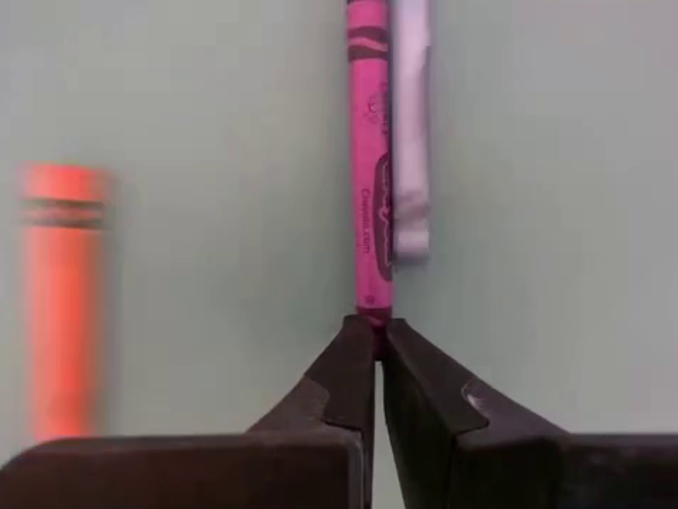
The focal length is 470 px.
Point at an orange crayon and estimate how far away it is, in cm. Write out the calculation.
Position in the image: (65, 186)
Edges: (27, 301), (97, 305)
Size in the image = √((97 - 27)² + (305 - 301)²) = 70 px
Real size ≈ 1.5 cm
Depth = focal length × real size / size in the image = 470 × 1.5 / 70 = 10.1 cm
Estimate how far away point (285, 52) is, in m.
0.090
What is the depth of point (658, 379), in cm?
10.7
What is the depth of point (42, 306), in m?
0.101
